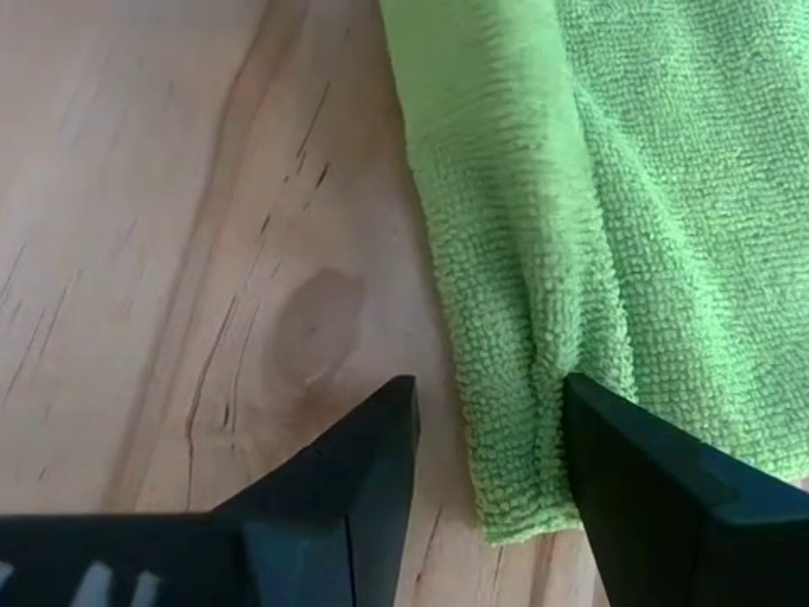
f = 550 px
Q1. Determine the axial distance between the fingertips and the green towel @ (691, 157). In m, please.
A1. roughly 0.032 metres

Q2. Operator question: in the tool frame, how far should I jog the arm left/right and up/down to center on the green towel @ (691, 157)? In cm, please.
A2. 4.7 centimetres to the right, then 4.4 centimetres up

